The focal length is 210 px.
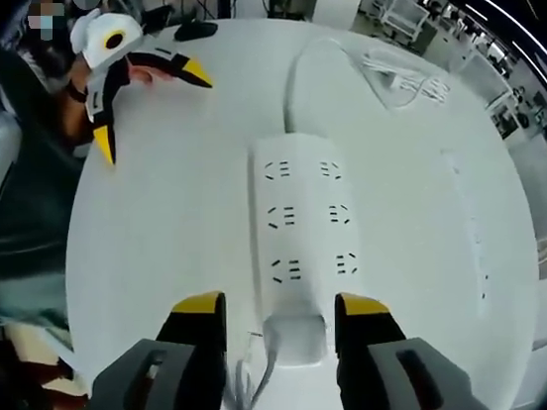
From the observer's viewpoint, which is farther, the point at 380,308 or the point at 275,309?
the point at 275,309

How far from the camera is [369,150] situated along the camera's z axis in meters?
0.255

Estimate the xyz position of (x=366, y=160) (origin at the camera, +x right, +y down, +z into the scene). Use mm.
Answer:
(119, -57, 248)

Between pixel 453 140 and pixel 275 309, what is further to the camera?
pixel 453 140

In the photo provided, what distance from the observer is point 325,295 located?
15.5 cm

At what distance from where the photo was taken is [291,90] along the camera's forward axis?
0.283m

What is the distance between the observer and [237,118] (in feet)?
0.828

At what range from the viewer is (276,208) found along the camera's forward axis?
7.43 inches

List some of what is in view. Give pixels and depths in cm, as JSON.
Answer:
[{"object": "strip", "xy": [307, 221], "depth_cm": 17.9}, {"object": "white charger", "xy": [297, 335], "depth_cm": 9.6}]

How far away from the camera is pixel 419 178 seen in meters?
0.250

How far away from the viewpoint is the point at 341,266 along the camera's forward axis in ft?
0.540

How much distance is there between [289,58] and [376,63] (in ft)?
0.563

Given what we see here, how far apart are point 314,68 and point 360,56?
0.536 feet

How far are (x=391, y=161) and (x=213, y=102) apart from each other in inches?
10.29

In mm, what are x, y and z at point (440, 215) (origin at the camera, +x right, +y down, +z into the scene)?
(240, 15, 232)

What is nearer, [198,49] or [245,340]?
[245,340]

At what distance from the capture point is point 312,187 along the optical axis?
191 mm

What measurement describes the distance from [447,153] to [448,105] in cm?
23.2
